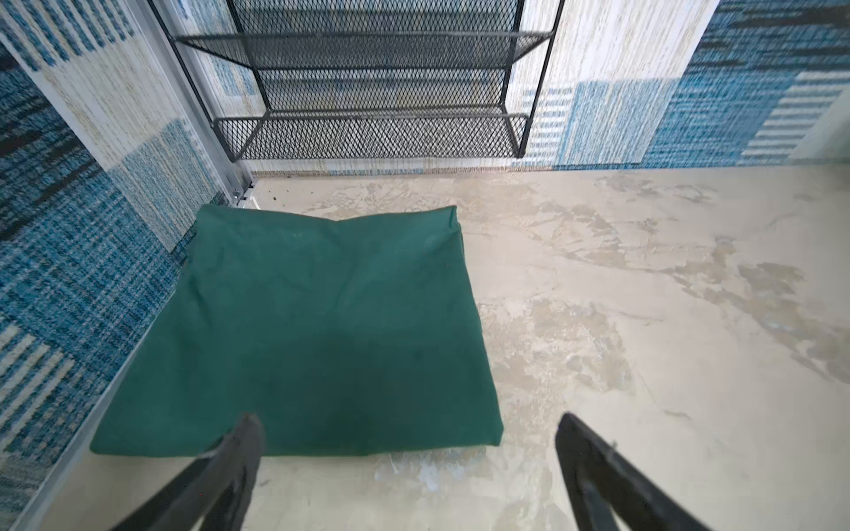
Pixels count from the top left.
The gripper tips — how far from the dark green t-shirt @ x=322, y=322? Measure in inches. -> 7.2 inches.
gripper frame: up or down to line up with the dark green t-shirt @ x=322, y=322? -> Down.
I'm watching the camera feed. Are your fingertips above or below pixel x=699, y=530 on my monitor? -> Above.
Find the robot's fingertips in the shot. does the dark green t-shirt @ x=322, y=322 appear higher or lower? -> Higher.
